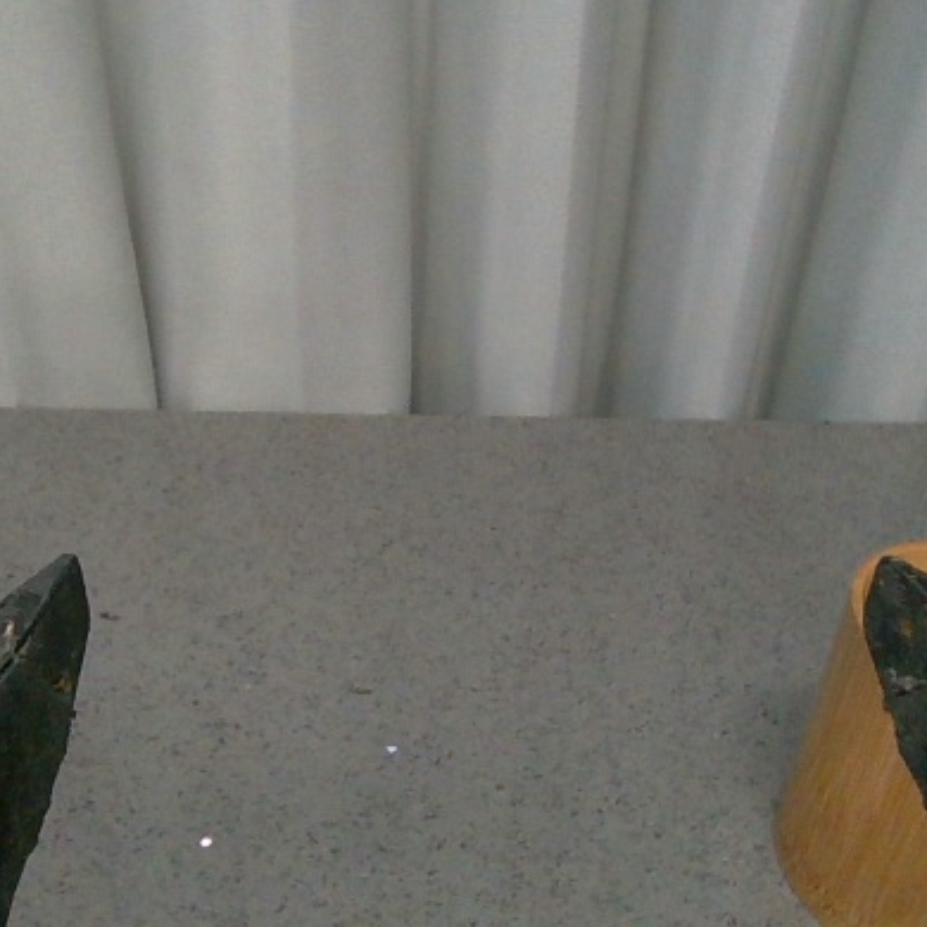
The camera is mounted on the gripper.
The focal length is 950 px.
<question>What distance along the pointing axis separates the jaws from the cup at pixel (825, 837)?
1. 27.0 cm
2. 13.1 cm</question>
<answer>2</answer>
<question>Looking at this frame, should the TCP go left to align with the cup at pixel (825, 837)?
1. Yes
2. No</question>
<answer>2</answer>
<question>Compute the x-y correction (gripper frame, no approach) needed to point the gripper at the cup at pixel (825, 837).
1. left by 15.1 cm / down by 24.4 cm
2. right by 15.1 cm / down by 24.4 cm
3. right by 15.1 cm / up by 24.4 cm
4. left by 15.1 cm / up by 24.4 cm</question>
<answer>2</answer>
